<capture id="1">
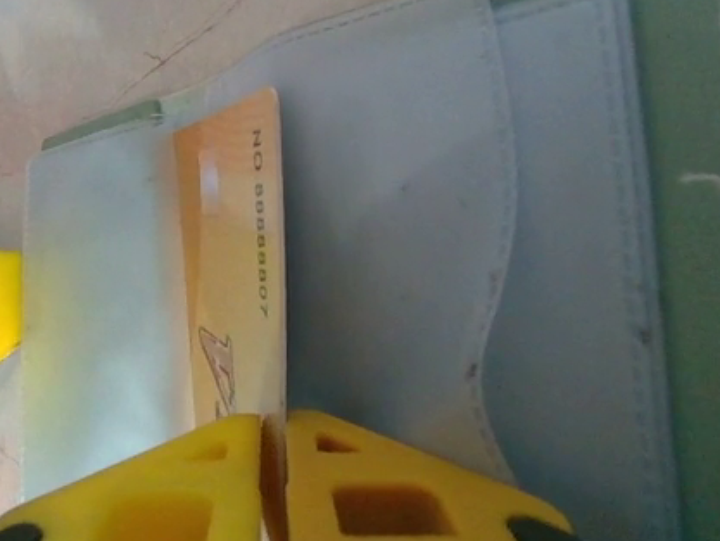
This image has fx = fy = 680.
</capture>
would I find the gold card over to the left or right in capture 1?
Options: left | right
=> left
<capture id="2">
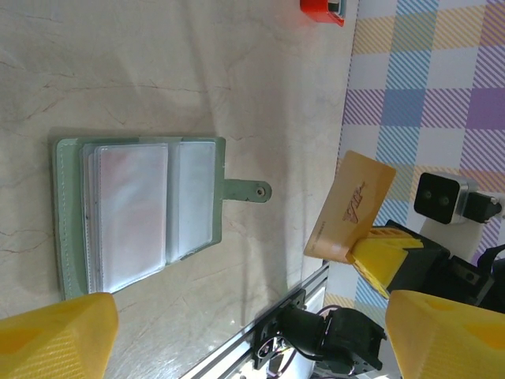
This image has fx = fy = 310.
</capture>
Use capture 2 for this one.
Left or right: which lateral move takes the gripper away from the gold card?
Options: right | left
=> left
